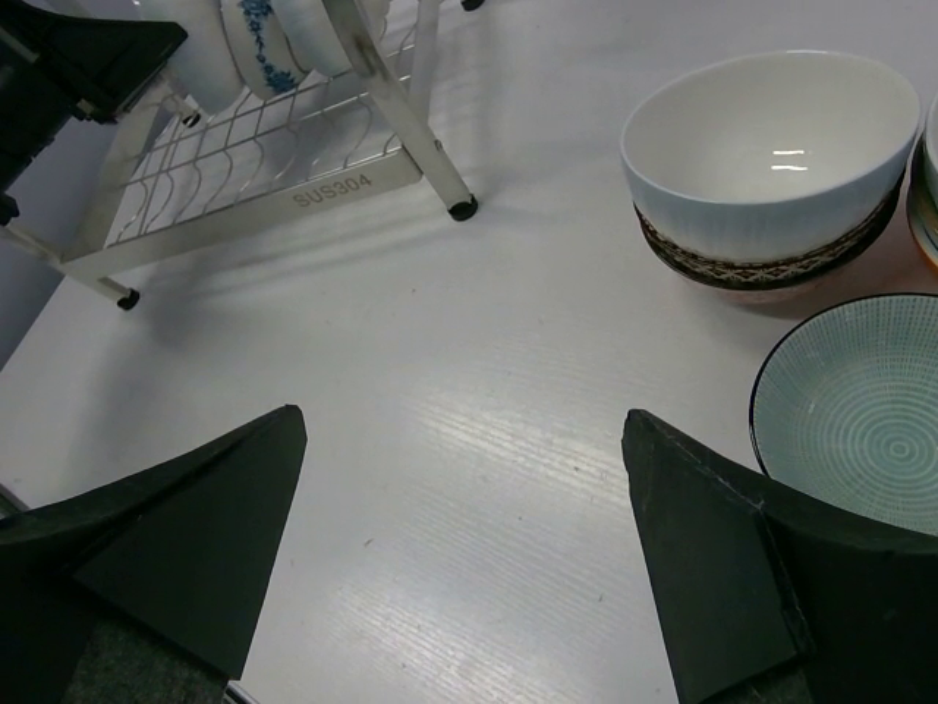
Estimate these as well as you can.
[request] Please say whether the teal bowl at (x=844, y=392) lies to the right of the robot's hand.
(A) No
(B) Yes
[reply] B
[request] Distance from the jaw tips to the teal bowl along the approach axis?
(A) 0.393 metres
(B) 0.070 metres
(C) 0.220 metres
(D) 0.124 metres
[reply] B
